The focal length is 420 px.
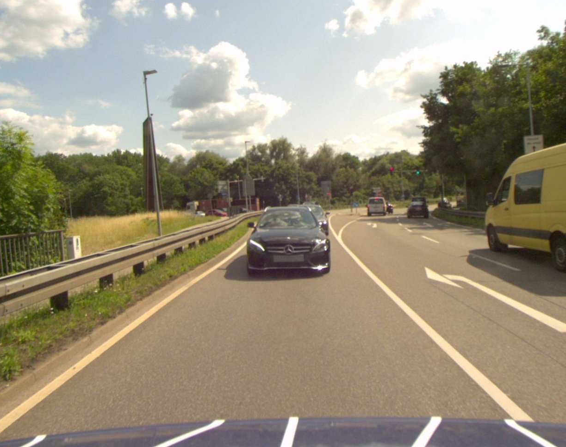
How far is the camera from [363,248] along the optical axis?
1510 cm

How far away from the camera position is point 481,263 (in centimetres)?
1097

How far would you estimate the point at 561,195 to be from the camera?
8.27 m

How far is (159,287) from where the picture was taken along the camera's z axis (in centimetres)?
775

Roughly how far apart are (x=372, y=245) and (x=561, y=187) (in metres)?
8.06

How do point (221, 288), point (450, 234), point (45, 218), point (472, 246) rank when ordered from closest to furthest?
point (221, 288), point (45, 218), point (472, 246), point (450, 234)

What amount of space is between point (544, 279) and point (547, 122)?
19.6m

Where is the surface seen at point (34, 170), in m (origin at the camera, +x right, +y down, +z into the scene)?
(-6.38, -1.39, 11.04)

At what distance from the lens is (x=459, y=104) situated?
31698 millimetres

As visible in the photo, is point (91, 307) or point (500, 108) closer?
point (91, 307)

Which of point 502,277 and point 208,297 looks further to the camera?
point 502,277

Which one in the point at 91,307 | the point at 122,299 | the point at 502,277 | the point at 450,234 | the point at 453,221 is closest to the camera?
the point at 91,307

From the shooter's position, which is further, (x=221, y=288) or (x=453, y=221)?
(x=453, y=221)

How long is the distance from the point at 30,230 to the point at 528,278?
1085 centimetres

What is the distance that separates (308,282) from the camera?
890 cm

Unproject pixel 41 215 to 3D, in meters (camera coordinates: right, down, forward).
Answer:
(-5.47, -0.20, 9.82)

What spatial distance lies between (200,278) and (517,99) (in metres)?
25.0

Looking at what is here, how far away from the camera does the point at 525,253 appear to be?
9.85m

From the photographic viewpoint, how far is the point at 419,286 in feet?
27.6

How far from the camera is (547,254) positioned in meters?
8.88

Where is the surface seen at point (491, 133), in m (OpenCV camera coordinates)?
(14.34, -6.12, 28.06)

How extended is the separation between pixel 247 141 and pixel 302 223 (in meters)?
36.7

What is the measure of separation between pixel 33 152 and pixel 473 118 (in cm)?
3089
